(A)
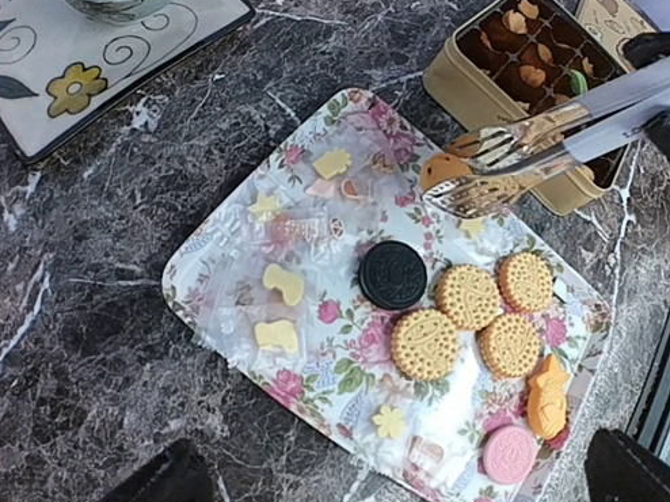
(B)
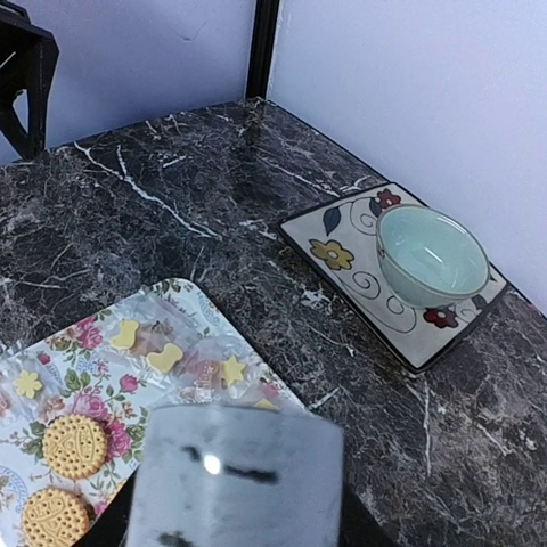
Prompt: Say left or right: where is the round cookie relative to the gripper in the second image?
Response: left

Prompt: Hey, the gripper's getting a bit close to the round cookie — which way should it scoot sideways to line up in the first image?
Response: right

